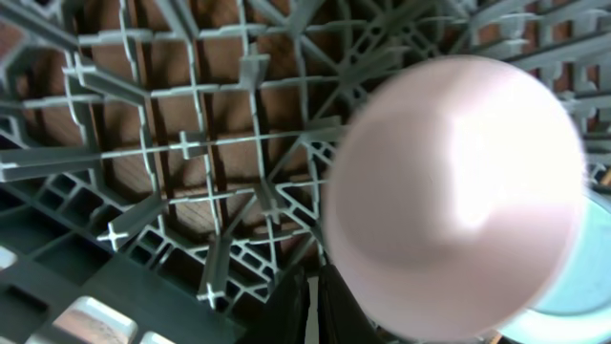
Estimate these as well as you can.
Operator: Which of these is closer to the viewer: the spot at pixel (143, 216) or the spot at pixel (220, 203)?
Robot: the spot at pixel (143, 216)
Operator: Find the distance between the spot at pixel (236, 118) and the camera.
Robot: approximately 23.1 centimetres
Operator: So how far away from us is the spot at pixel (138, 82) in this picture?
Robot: approximately 20.8 centimetres
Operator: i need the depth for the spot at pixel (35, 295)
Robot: approximately 14.7 centimetres
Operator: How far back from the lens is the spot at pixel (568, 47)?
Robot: approximately 21.4 centimetres
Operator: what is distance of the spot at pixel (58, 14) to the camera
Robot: approximately 19.0 centimetres
